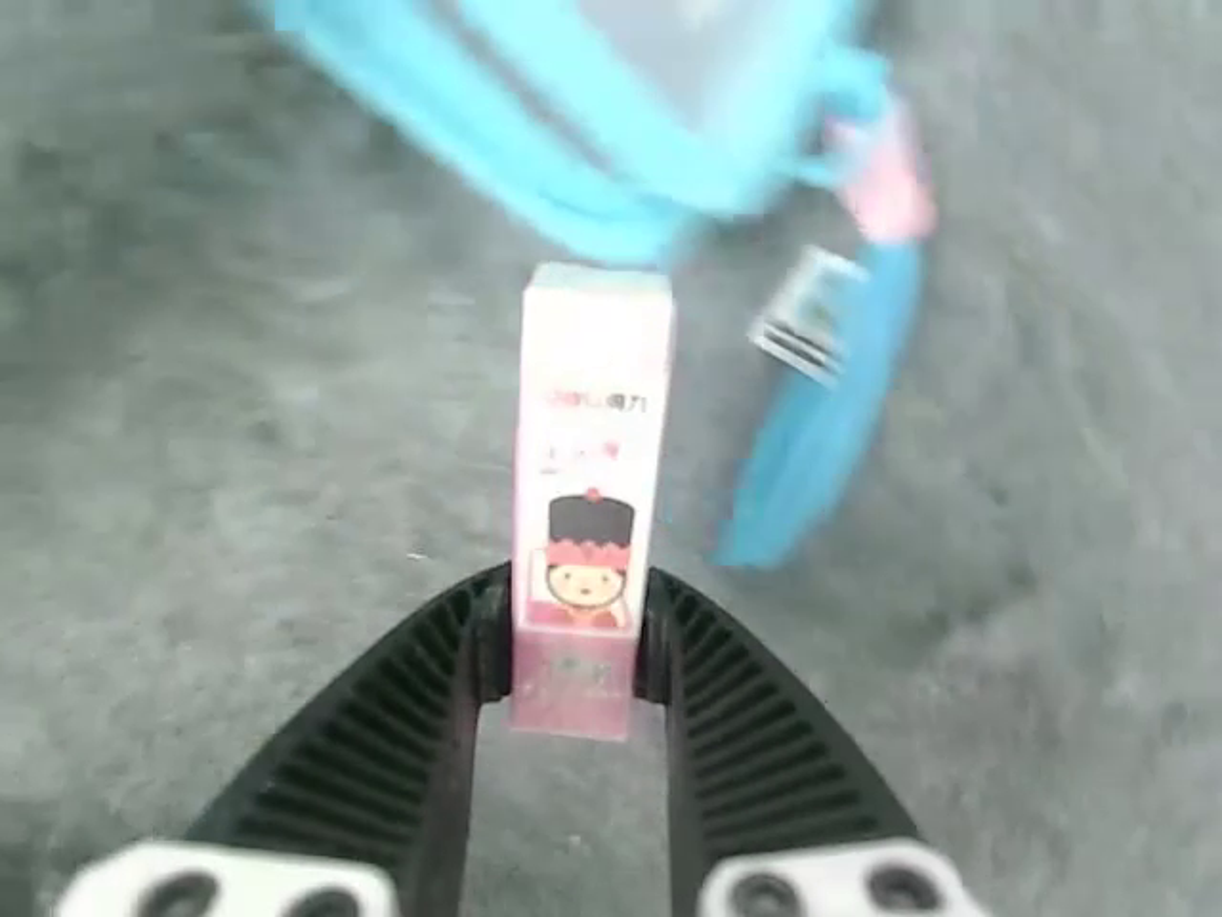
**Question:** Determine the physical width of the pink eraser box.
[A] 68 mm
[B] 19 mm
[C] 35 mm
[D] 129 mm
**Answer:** [B] 19 mm

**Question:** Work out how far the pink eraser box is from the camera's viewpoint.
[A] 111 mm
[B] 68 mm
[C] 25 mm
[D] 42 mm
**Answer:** [A] 111 mm

